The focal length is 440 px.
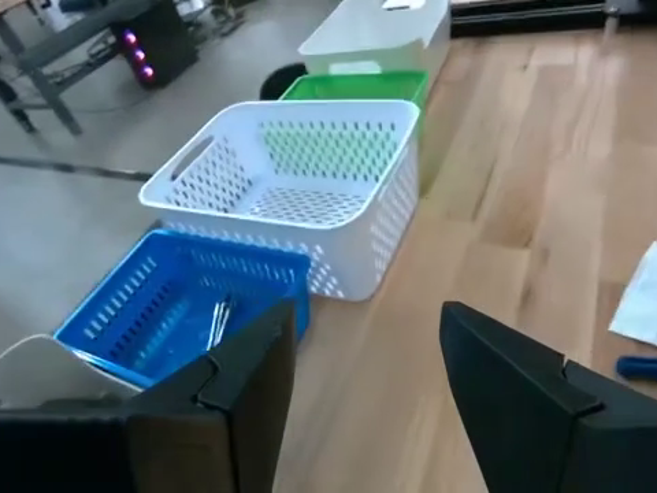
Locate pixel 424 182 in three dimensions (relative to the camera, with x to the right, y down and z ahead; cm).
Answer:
(8.8, -5.8, 40.4)

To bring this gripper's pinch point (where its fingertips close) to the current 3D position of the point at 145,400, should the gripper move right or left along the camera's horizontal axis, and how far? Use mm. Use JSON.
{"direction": "left", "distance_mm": 36}

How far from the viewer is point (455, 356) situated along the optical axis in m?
0.095

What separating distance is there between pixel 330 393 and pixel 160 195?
0.687 ft

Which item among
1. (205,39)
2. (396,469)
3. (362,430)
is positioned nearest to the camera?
(396,469)

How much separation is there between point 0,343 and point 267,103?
1878 mm

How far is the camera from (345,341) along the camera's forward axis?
30.6 centimetres

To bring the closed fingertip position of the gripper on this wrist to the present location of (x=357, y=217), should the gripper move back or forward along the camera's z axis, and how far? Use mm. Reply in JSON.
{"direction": "forward", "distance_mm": 150}

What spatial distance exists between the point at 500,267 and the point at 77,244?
2207 mm

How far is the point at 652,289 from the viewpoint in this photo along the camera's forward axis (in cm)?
26.9

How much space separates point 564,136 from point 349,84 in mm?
220

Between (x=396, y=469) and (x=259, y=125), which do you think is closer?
(x=396, y=469)

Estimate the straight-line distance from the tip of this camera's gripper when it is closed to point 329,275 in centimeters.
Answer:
19.5

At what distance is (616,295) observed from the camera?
0.278 m

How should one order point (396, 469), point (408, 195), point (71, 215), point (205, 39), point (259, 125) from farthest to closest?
1. point (205, 39)
2. point (71, 215)
3. point (259, 125)
4. point (408, 195)
5. point (396, 469)

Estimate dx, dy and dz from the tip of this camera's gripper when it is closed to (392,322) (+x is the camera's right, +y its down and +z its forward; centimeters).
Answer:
(3.4, 3.3, 19.8)

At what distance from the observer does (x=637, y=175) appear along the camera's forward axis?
34.5 centimetres

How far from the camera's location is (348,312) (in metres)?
0.322

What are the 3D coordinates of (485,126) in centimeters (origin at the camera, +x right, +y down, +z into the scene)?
(15.6, -11.9, 44.1)

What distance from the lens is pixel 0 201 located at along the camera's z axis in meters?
2.618

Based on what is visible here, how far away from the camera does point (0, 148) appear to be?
3241mm

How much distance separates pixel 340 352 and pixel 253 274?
0.085 m

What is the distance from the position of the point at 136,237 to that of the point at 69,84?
179.9 cm

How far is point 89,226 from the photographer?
217.2 cm

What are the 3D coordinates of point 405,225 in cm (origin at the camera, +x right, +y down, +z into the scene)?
(6.2, -1.7, 35.9)

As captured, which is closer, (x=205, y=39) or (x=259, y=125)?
(x=259, y=125)

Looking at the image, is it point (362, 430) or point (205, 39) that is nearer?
point (362, 430)
